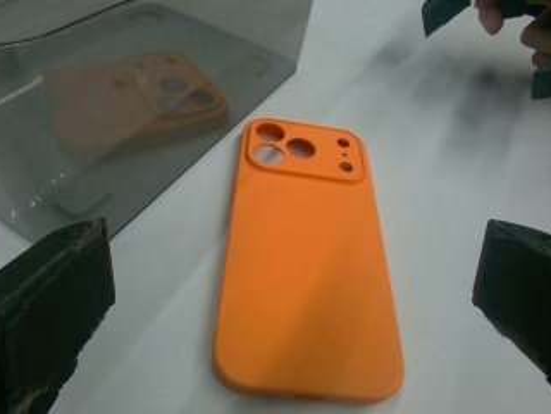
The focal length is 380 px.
the spot at (x=427, y=328) depth from viewpoint: 17 cm.
the spot at (x=205, y=188) behind the spot at (x=498, y=309) (depth): 12 cm.
camera-to-spot at (x=474, y=216) distance: 22 cm.
nearer of the spot at (x=405, y=35) and the spot at (x=377, y=135): The spot at (x=377, y=135).
the spot at (x=362, y=128) z-depth: 26 cm.
3D dist the spot at (x=474, y=216) to the spot at (x=498, y=309): 16 cm.
